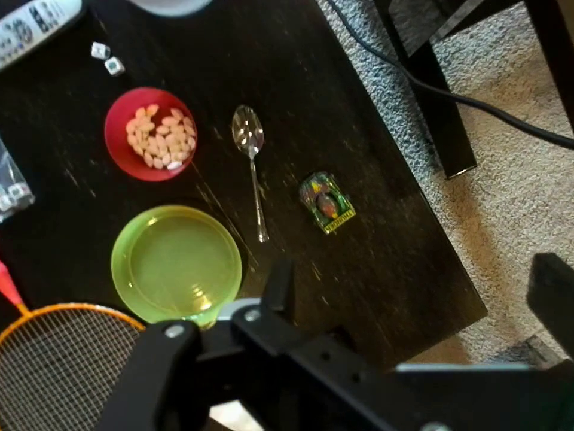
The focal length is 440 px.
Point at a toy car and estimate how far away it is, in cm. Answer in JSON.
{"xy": [327, 202], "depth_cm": 59.3}
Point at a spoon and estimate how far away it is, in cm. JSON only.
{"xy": [253, 174], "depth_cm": 63.3}
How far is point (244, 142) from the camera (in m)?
0.622
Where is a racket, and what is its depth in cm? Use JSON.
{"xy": [36, 318], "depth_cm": 65.7}
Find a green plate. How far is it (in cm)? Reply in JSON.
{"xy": [125, 264], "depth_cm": 64.2}
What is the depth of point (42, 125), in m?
0.620
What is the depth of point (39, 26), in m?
0.586
